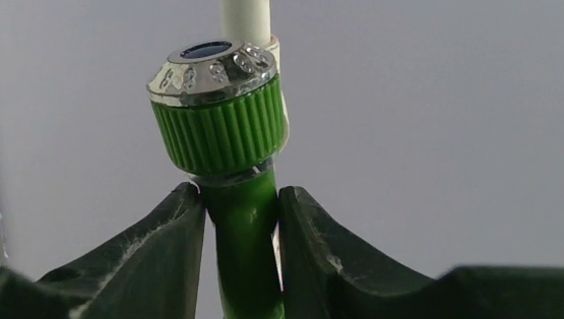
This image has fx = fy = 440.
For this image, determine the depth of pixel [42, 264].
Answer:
67.2 cm
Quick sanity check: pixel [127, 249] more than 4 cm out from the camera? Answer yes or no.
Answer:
Yes
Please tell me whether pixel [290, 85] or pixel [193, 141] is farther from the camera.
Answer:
Pixel [290, 85]
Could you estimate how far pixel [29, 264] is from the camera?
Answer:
66.9 cm
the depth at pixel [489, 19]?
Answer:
66.4 cm
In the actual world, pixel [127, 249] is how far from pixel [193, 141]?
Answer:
4.4 cm
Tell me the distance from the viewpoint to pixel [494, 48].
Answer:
67.3 cm
